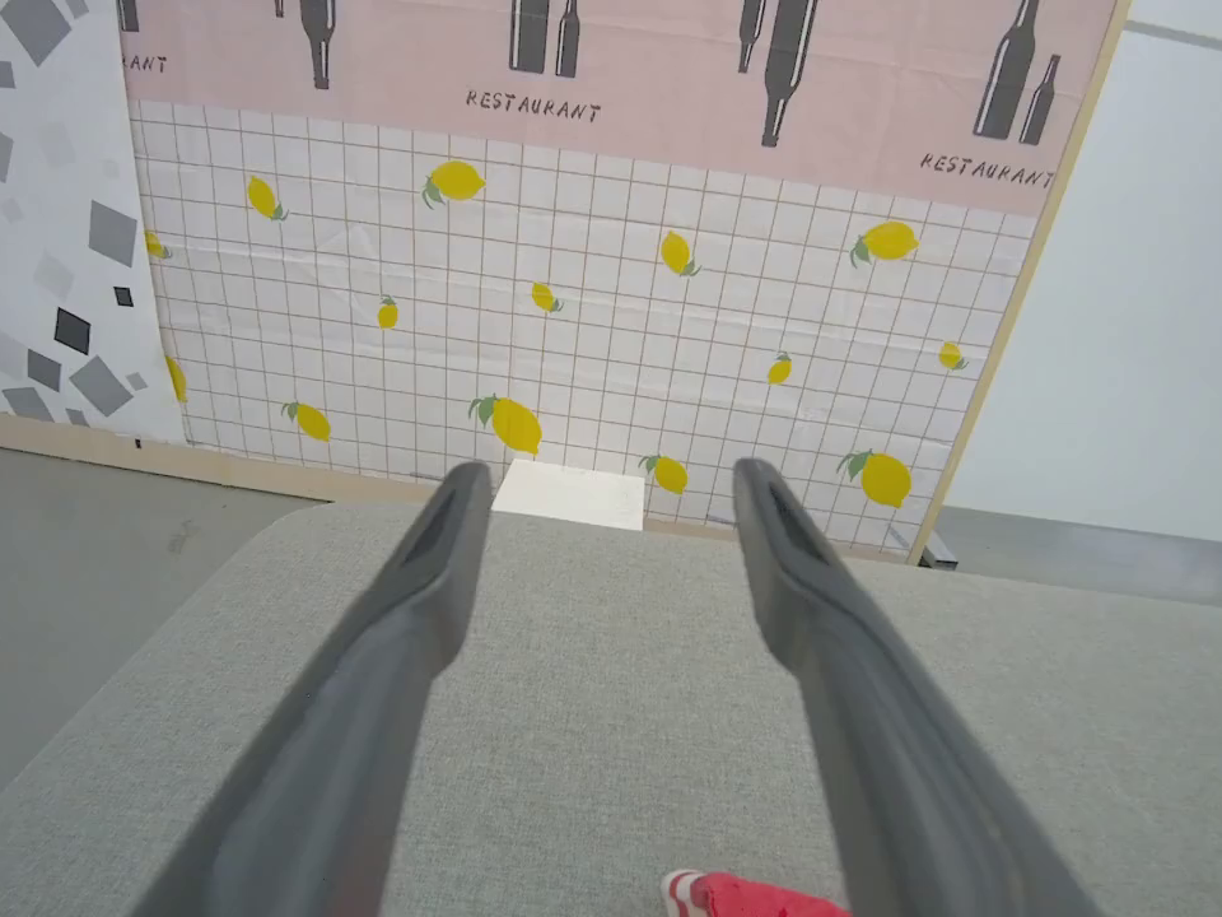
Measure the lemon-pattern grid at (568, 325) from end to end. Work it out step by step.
Physical span ≈ 126.0 cm
Endpoints: (153, 264), (973, 386)
Span in pixels = √((973 - 153)² + (386 - 264)²) = 829 px
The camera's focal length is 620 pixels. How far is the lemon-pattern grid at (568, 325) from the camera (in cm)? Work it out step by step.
Depth = focal length × physical span / span in pixels = 620 × 126.0 / 829 = 94.2 cm
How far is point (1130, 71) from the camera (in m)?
0.87
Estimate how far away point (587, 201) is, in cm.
84.8
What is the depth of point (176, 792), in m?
0.27
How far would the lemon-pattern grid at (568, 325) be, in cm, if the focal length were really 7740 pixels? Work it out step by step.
Depth = focal length × physical span / span in pixels = 7740 × 126.0 / 829 = 1176.4 cm
